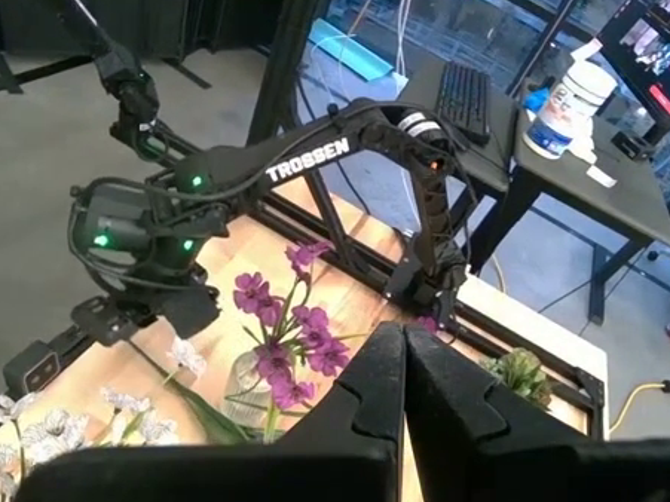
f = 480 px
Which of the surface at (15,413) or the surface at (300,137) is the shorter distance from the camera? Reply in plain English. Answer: the surface at (15,413)
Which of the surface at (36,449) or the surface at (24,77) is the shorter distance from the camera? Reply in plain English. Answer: the surface at (36,449)
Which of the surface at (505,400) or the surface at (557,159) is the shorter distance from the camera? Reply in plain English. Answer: the surface at (505,400)
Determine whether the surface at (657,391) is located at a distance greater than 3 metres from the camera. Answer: Nope
